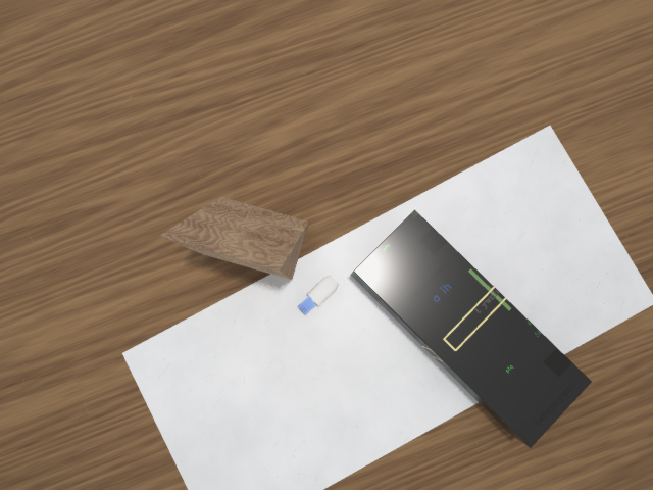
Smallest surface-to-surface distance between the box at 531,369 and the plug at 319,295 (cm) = 1.5
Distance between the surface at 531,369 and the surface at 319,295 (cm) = 20.0
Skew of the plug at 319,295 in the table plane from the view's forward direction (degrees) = 47
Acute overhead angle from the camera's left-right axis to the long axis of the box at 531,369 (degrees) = 45
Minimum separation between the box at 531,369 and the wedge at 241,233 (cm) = 5.4
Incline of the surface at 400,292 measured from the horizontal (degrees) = 0
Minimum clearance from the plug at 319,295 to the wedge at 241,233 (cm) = 2.0
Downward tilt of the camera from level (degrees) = 83
